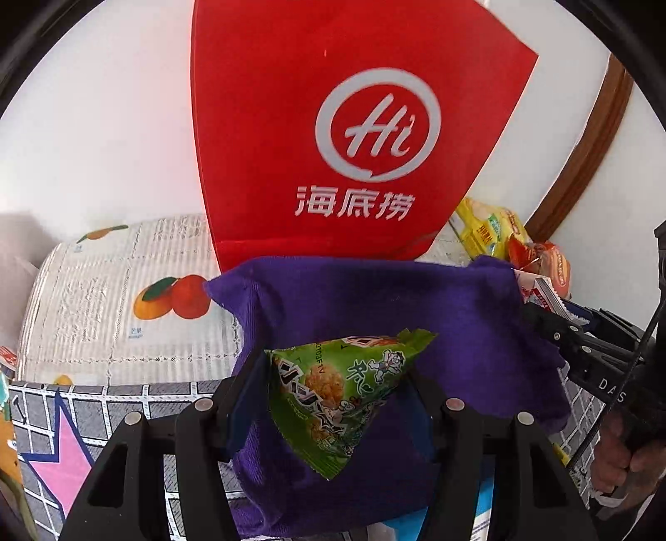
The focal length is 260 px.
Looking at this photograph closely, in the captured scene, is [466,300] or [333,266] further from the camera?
[466,300]

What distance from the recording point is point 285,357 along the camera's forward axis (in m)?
0.107

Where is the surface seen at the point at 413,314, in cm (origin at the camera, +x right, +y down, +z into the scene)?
(8.4, 2.5, 24.3)

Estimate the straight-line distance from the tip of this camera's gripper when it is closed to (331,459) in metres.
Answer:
0.054

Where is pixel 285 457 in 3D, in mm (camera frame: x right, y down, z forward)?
(-29, 116, 147)

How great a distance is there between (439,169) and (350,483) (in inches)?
9.65

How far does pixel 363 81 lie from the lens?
0.104 meters

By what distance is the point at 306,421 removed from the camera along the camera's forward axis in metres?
0.100

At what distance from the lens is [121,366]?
0.519 feet

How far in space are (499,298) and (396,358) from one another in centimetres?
26.3

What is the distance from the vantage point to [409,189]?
0.600ft

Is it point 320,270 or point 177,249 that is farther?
point 177,249

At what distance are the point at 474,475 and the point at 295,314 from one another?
18.6 cm

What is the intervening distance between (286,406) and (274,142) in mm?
142

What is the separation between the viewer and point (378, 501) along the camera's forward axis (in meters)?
0.136

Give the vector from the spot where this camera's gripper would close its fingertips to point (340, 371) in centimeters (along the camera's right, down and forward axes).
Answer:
(0.5, -0.5, -4.0)

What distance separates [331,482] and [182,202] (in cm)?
32.2

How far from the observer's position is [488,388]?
0.211m

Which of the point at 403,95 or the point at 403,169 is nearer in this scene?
the point at 403,95

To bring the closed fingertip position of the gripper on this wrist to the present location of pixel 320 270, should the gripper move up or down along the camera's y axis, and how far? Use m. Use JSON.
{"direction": "up", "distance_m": 0.051}

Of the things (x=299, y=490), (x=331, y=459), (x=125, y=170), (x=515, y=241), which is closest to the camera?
(x=331, y=459)

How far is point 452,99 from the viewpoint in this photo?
4.59 inches

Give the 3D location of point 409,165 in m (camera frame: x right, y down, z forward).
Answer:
(0.058, -0.089, 0.162)

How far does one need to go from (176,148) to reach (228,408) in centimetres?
26.3

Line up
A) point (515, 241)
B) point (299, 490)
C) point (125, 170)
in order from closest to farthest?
point (299, 490), point (125, 170), point (515, 241)

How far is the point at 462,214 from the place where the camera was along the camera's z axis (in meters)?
0.333

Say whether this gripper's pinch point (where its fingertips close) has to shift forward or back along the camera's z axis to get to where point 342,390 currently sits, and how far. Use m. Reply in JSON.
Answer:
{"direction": "back", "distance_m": 0.042}
